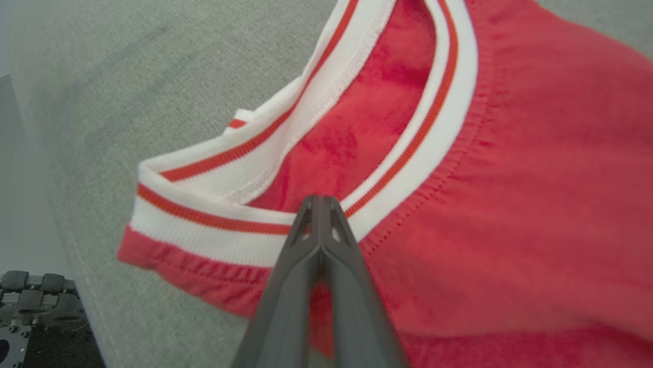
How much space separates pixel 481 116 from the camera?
10.4cm

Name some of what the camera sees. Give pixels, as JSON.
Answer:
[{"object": "garment", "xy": [521, 176]}]

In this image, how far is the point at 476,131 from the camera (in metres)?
0.103

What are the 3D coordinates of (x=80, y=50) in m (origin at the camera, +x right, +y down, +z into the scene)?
(-0.184, -0.100, 0.199)

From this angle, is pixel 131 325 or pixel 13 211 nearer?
pixel 131 325

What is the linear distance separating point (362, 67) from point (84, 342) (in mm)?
430

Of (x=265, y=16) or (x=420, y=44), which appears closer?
(x=420, y=44)

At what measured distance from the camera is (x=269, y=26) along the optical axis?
178mm

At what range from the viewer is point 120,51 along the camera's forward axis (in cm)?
18.7

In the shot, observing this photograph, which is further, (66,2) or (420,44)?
(66,2)

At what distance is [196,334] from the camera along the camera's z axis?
10.1 cm

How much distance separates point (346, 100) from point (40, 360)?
1.368ft

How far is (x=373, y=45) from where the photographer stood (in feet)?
0.406

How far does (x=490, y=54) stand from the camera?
11.1 cm

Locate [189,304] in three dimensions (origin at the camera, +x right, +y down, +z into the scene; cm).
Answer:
(-5.1, 4.5, 10.6)

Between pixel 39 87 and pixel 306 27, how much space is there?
0.200 metres

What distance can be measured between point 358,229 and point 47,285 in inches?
15.90

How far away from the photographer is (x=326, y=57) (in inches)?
4.67
